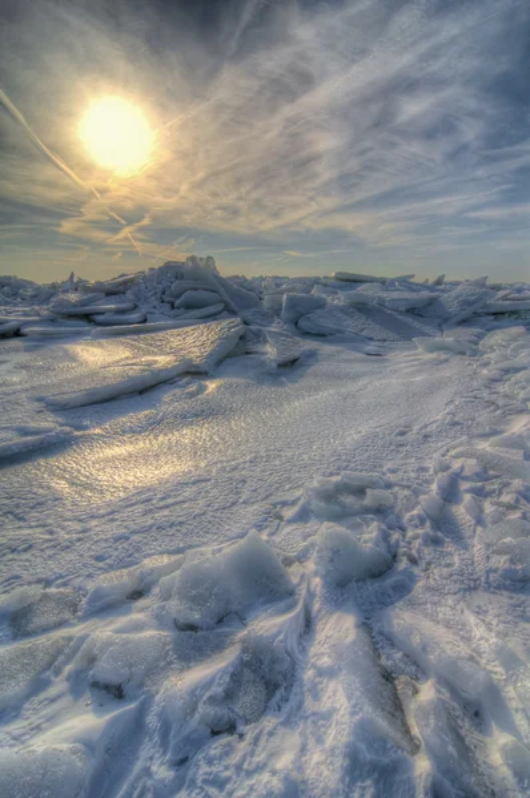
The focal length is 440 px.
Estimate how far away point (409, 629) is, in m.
1.532
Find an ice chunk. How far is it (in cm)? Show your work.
Location: (144, 362)
Edge pixels: (45, 399), (243, 330)
Size in pixels = sqrt((243 - 45)^2 + (399 - 330)^2) = 210 px
True size: about 210.0 cm
Depth = focal length * true size / size in pixels = 440 * 210.0 / 210 = 440.0 cm
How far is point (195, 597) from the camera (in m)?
1.612
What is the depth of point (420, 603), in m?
1.624
